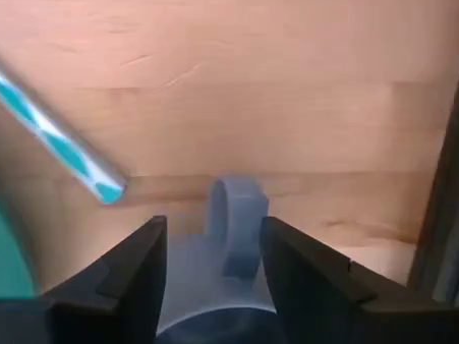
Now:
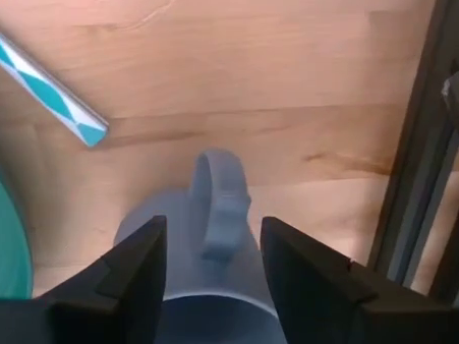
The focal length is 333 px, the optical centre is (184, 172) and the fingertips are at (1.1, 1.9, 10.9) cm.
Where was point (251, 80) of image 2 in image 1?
[272, 145]
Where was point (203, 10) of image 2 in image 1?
[225, 77]
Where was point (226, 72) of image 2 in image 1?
[247, 136]
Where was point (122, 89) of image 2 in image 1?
[142, 148]
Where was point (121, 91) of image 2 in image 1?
[141, 150]
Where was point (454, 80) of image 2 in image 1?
out of view
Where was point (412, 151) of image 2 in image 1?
[442, 218]
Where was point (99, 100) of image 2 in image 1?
[118, 159]
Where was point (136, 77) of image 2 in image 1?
[157, 138]
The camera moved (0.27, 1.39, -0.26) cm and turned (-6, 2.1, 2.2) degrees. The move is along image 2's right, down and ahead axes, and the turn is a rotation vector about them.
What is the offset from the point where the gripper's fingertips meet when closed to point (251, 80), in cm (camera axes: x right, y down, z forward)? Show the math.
Same point in image 1: (272, 145)
Lens distortion: small
With the camera's turn undone = (272, 145) rotated by (6, -2.1, -2.2) degrees = (258, 107)
Shift in y = 107 - 80 = 27 px
Pixels from centre = 107 - 172 = -65 px
Depth = (focal length * move down - pixels from centre * move ahead) / shift = (333 * 1.39 - (-65) * (-0.26)) / 27 = (462.87 - 16.9) / 27 = 445.97 / 27 = 16.5 cm
Right of the camera = (x - centre x) * depth / focal length = (251 - 184) * 16.5 / 333 = 3.3 cm
Down from the camera = (y - centre y) * depth / focal length = (80 - 172) * 16.5 / 333 = -4.6 cm
Offset = (right, down, depth) - fingertips = (3.3, -4.6, 16.5) - (1.1, 1.9, 10.9) = (2.2, -6.5, 5.6) cm
Between the fingers? no
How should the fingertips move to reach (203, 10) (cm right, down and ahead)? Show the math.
Same point in image 1: (225, 77)
Lens distortion: small
With the camera's turn undone = (225, 77) rotated by (6, -2.1, -2.2) degrees = (209, 37)
Shift in y = 37 - 10 = 27 px
Pixels from centre = 37 - 172 = -135 px
Depth = (focal length * move down - pixels from centre * move ahead) / shift = (333 * 1.39 - (-135) * (-0.26)) / 27 = (462.87 - 35.1) / 27 = 427.77 / 27 = 15.8 cm
Right of the camera = (x - centre x) * depth / focal length = (203 - 184) * 15.8 / 333 = 0.9 cm
Down from the camera = (y - centre y) * depth / focal length = (10 - 172) * 15.8 / 333 = -7.7 cm
Offset = (right, down, depth) - fingertips = (0.9, -7.7, 15.8) - (1.1, 1.9, 10.9) = (-0.2, -9.6, 4.9) cm
Between the fingers? no
